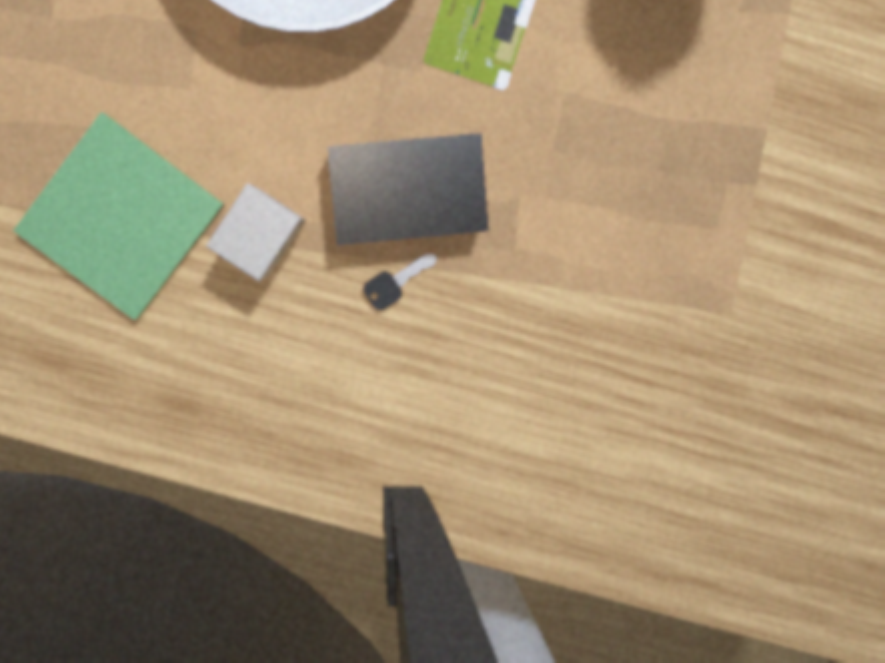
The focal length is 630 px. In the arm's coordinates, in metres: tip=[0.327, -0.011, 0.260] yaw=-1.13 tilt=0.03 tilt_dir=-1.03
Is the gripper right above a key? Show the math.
Key: at (391, 283)
Where the gripper would land: (307, 320)
Error right in the image ≈ 0.053 m
Error up in the image ≈ 0.023 m
Image right, in the arm's axes = (cos(yaw), sin(yaw)) = (cos(-1.13), sin(-1.13)) = (0.427, -0.904)
Image up, in the arm's axes = (-sin(yaw), cos(yaw)) = (0.904, 0.427)
Move = error right · image right + error up · image up = 0.053 · (0.427, -0.904) + 0.023 · (0.904, 0.427) = (0.043, -0.038) m
Goal = tip + move = (0.327, -0.011) + (0.043, -0.038) = (0.370, -0.049) m
Length of the move = √(0.043² + (-0.038)²) = 0.057 m
Lined up (within 0.02 m)? 0.057 ≥ 0.02, so no
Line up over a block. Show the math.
Block: at (255, 233)
Where the gripper would land: (307, 320)
Error right in the image ≈ -0.024 m
Error up in the image ≈ 0.054 m
Image right, in the arm's axes = (cos(yaw), sin(yaw)) = (cos(-1.13), sin(-1.13)) = (0.427, -0.904)
Image up, in the arm's axes = (-sin(yaw), cos(yaw)) = (0.904, 0.427)
Move = error right · image right + error up · image up = -0.024 · (0.427, -0.904) + 0.054 · (0.904, 0.427) = (0.039, 0.045) m
Goal = tip + move = (0.327, -0.011) + (0.039, 0.045) = (0.366, 0.034) m
Length of the move = √(0.039² + 0.045²) = 0.060 m
Lined up already (within 0.02 m)? 0.060 ≥ 0.02, so no
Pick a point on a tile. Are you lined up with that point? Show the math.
Tile: at (119, 217)
Where the gripper would land: (307, 320)
Error right in the image ≈ -0.111 m
Error up in the image ≈ 0.063 m
Image right, in the arm's axes = (cos(yaw), sin(yaw)) = (cos(-1.13), sin(-1.13)) = (0.427, -0.904)
Image up, in the arm's axes = (-sin(yaw), cos(yaw)) = (0.904, 0.427)
Move = error right · image right + error up · image up = -0.111 · (0.427, -0.904) + 0.063 · (0.904, 0.427) = (0.010, 0.127) m
Goal = tip + move = (0.327, -0.011) + (0.010, 0.127) = (0.337, 0.116) m
Length of the move = √(0.010² + 0.127²) = 0.127 m
Lined up (within 0.02 m)? 0.127 ≥ 0.02, so no
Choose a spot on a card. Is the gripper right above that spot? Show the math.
Card: at (485, 7)
Where the gripper would land: (307, 320)
Error right in the image ≈ 0.110 m
Error up in the image ≈ 0.191 m
Image right, in the arm's axes = (cos(yaw), sin(yaw)) = (cos(-1.13), sin(-1.13)) = (0.427, -0.904)
Image up, in the arm's axes = (-sin(yaw), cos(yaw)) = (0.904, 0.427)
Move = error right · image right + error up · image up = 0.110 · (0.427, -0.904) + 0.191 · (0.904, 0.427) = (0.220, -0.018) m
Goal = tip + move = (0.327, -0.011) + (0.220, -0.018) = (0.547, -0.029) m
Length of the move = √(0.220² + (-0.018)²) = 0.221 m
Lined up (within 0.02 m)? 0.221 ≥ 0.02, so no
